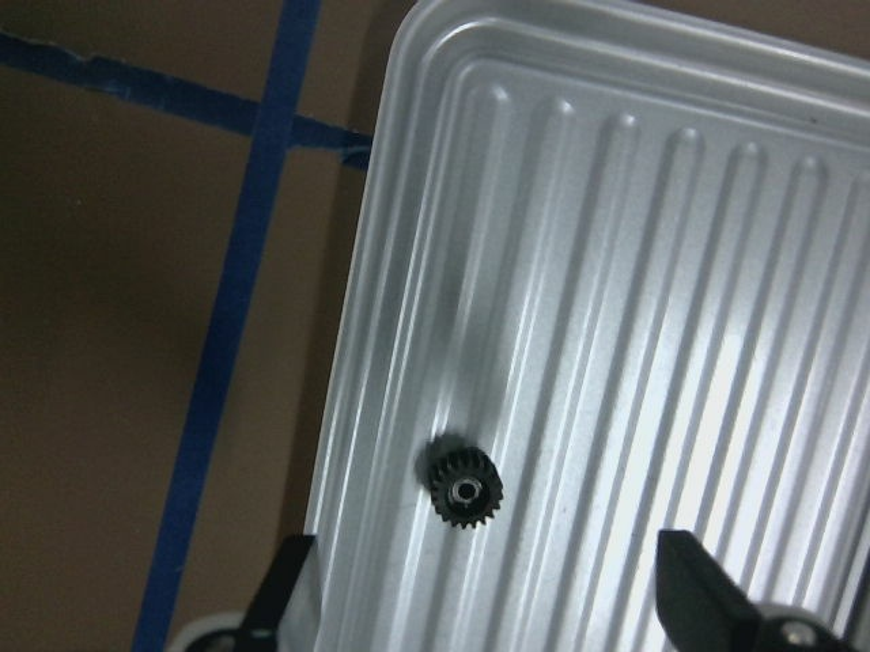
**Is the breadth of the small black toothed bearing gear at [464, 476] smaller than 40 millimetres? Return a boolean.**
True

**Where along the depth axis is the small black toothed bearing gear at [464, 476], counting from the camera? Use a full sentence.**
Measured from the camera, the small black toothed bearing gear at [464, 476] is 182 millimetres away.

